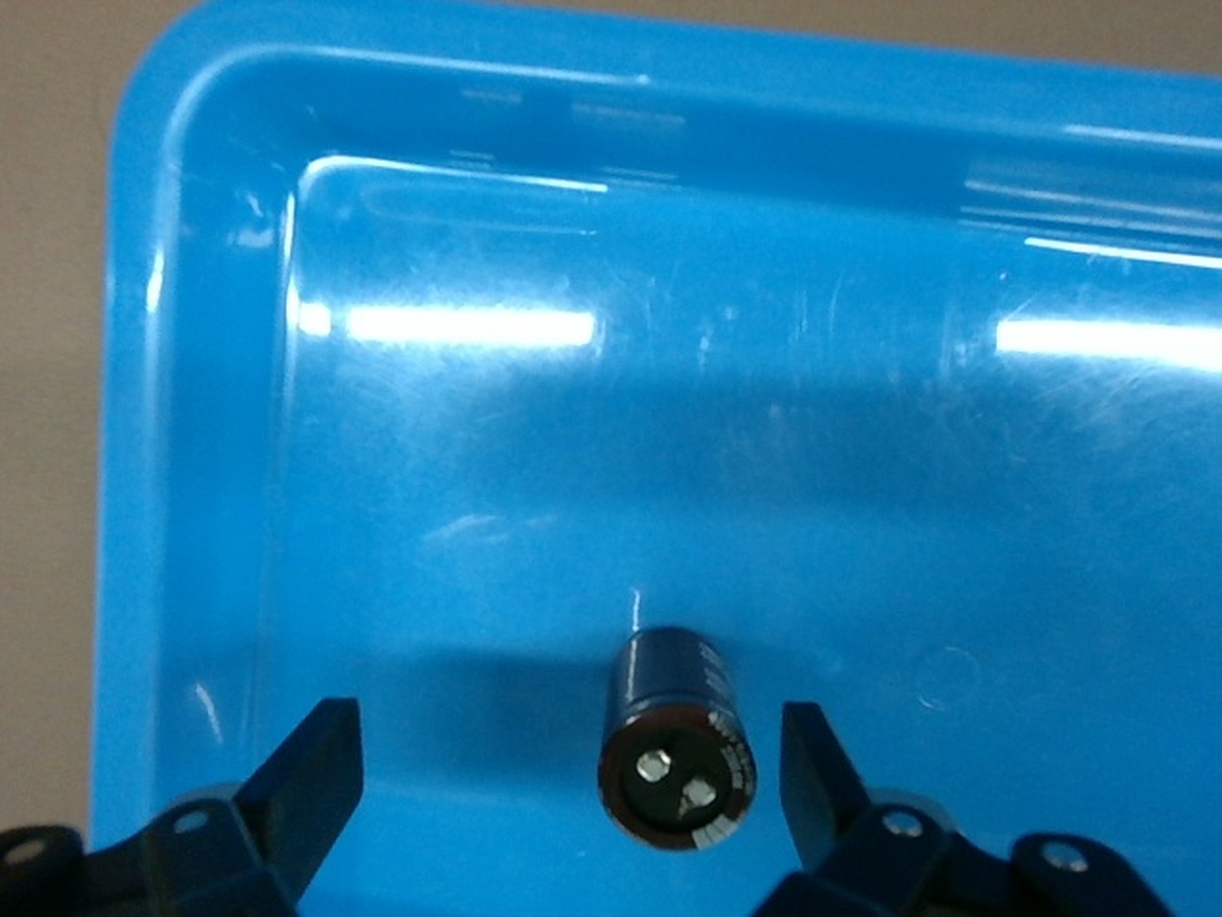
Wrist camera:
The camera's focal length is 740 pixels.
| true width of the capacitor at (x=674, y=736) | 0.027 metres |
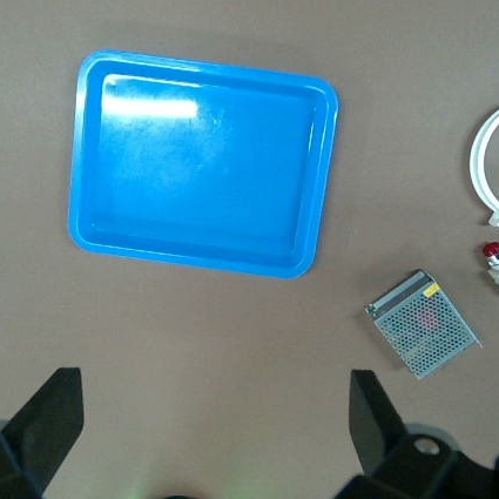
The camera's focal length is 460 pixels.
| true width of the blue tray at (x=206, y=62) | 0.335 metres |
